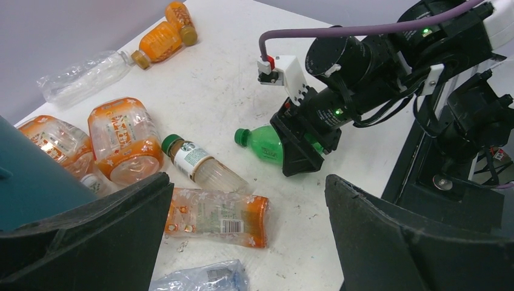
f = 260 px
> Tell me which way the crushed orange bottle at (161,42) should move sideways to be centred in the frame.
right
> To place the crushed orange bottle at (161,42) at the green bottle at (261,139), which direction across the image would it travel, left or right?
right
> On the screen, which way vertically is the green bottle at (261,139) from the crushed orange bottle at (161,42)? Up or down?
down
